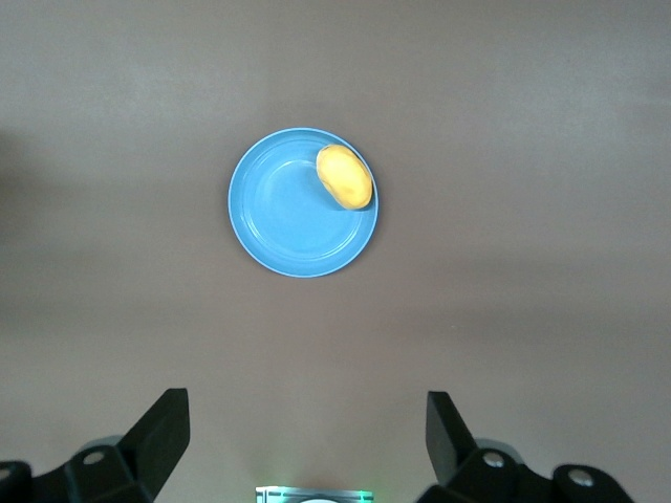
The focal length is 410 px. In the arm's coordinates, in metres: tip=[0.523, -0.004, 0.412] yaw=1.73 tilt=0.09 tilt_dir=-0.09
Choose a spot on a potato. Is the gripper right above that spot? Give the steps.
Potato: at (343, 173)
Spot straight below the gripper: (334, 235)
Offset right in the image ≈ 0.014 m
Offset up in the image ≈ 0.086 m
Image right, in the arm's axes = (cos(yaw), sin(yaw)) = (cos(1.73), sin(1.73)) = (-0.159, 0.987)
Image up, in the arm's axes = (-sin(yaw), cos(yaw)) = (-0.987, -0.159)
Move = offset right × image right + offset up × image up = 0.014 × (-0.159, 0.987) + 0.086 × (-0.987, -0.159) = (-0.087, 0.000) m
Goal = tip + move = (0.523, -0.004) + (-0.087, 0.000) = (0.436, -0.004) m
Length of the move = √((-0.087)² + 0.000²) = 0.087 m
Lined up (within 0.02 m)? 0.087 ≥ 0.02, so no
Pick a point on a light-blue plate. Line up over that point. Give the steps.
Light-blue plate: at (289, 224)
Spot straight below the gripper: (334, 235)
Offset right in the image ≈ -0.061 m
Offset up in the image ≈ 0.016 m
Image right, in the arm's axes = (cos(yaw), sin(yaw)) = (cos(1.73), sin(1.73)) = (-0.159, 0.987)
Image up, in the arm's axes = (-sin(yaw), cos(yaw)) = (-0.987, -0.159)
Move = offset right × image right + offset up × image up = -0.061 × (-0.159, 0.987) + 0.016 × (-0.987, -0.159) = (-0.006, -0.063) m
Goal = tip + move = (0.523, -0.004) + (-0.006, -0.063) = (0.517, -0.067) m
Length of the move = √((-0.006)² + (-0.063)²) = 0.063 m
Lined up before moving (within 0.02 m)? 0.063 ≥ 0.02, so no
